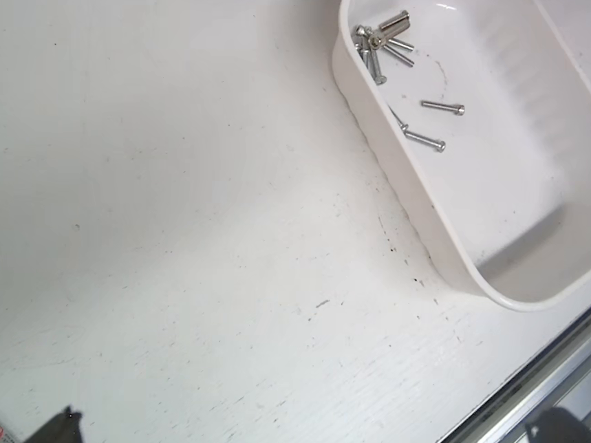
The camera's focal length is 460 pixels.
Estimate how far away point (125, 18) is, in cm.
34.5
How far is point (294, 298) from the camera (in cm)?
32.4
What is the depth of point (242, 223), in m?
0.328
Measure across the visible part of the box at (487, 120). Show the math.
True span ≈ 16.7 cm
Edges: (386, 178), (579, 69)
Span in pixels = sqrt((579 - 386)^2 + (178 - 69)^2) = 222 px
